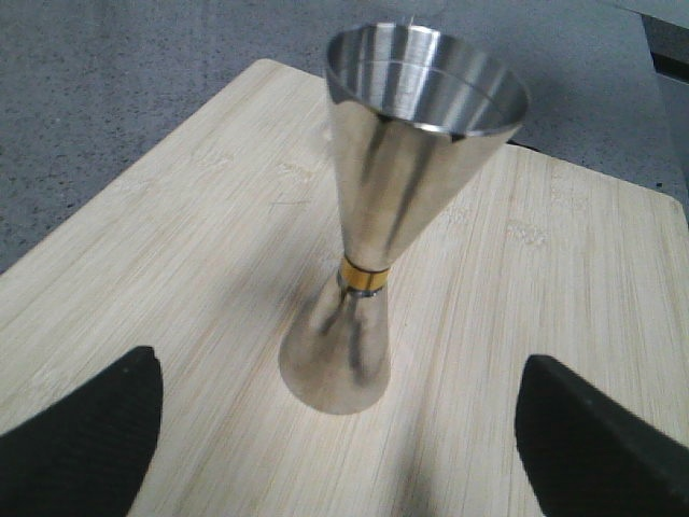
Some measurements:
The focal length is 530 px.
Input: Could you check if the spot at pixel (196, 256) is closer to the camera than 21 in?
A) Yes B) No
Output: A
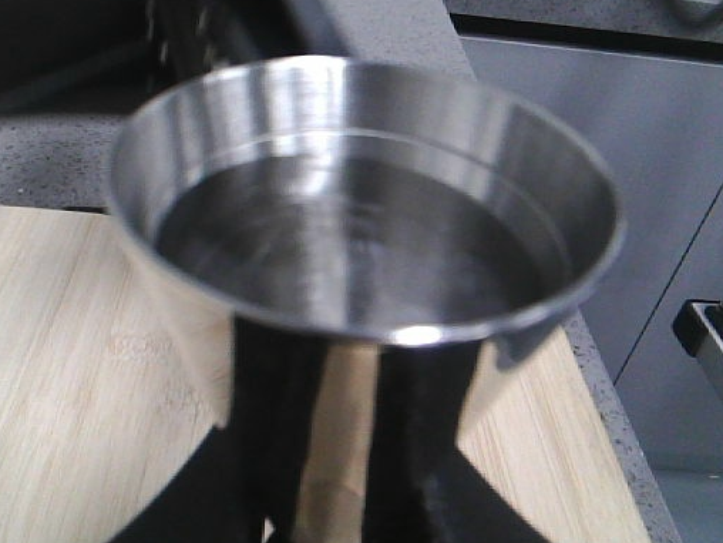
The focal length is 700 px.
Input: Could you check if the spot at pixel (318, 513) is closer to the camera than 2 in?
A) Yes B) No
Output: B
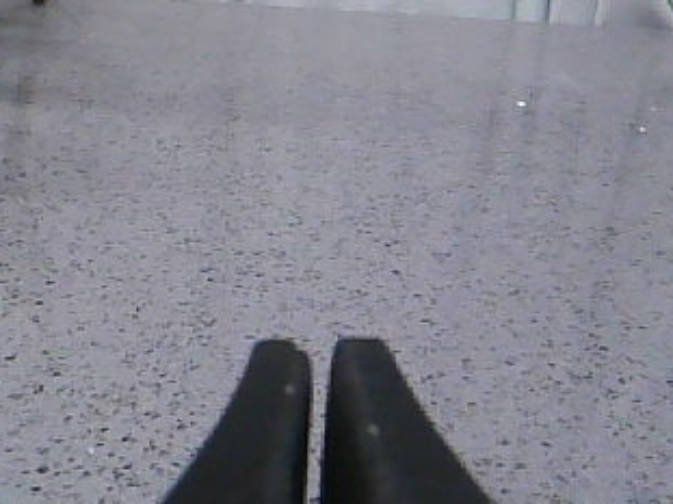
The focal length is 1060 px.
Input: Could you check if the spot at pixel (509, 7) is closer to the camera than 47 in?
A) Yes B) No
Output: A
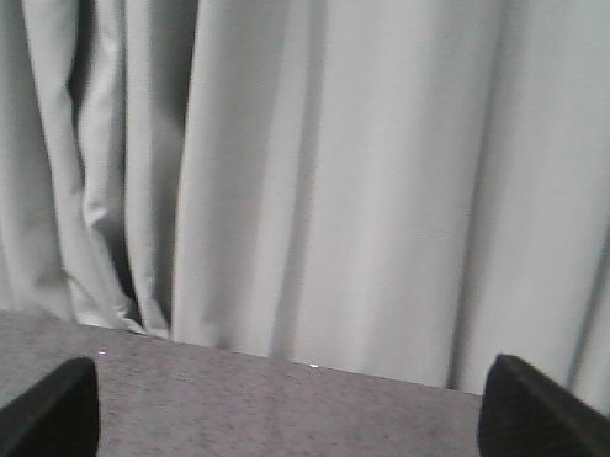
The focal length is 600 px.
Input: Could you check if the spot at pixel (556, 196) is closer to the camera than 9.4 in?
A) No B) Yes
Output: A
